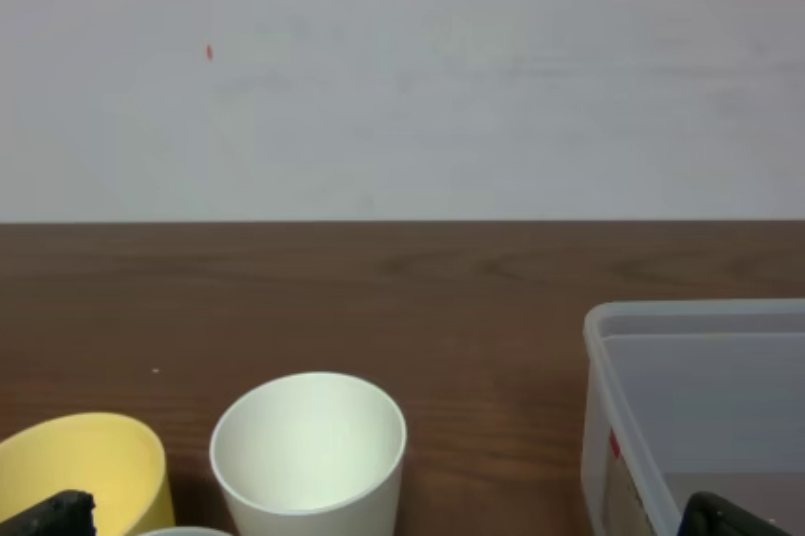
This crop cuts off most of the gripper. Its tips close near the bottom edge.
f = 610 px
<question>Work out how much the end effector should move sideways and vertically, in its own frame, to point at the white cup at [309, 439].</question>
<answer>To center the white cup at [309, 439] on the tool axis, the gripper moves 3.2 cm to the left and 10.6 cm down.</answer>
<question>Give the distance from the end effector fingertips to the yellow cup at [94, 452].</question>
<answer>approx 20.4 cm</answer>
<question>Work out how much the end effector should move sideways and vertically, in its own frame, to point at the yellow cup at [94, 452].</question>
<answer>It's 12.1 cm to the left and 9.6 cm down.</answer>
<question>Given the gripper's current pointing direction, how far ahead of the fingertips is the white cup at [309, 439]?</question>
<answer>About 15.6 cm, forward only.</answer>
